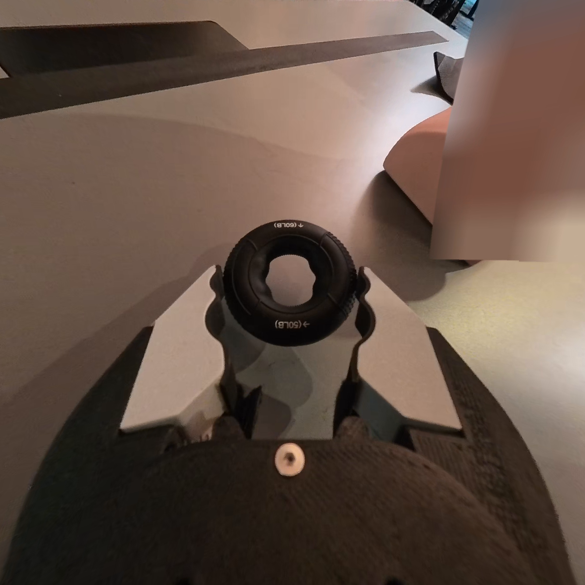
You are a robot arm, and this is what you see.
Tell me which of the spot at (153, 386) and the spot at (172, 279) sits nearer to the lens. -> the spot at (153, 386)
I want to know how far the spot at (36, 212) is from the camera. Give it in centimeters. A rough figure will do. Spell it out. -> sixteen centimetres
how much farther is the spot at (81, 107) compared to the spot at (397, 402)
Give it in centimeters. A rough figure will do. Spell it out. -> fourteen centimetres
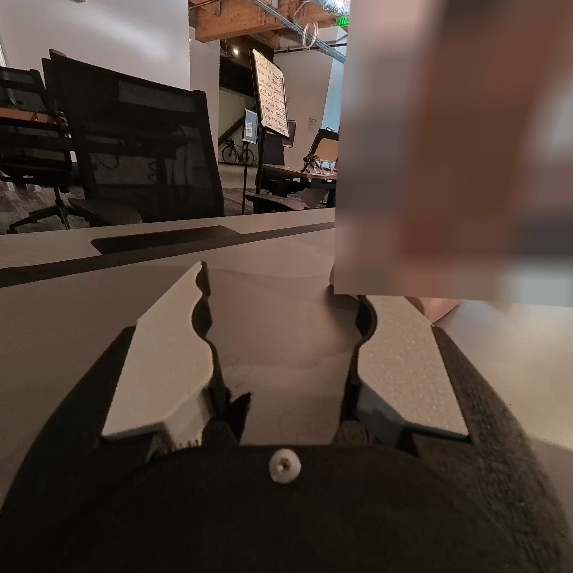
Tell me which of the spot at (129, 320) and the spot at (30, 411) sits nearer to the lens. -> the spot at (30, 411)
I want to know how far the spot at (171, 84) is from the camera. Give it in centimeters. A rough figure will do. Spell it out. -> three hundred ninety-six centimetres
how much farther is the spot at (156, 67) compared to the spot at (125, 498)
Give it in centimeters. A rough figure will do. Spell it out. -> three hundred seventy-one centimetres
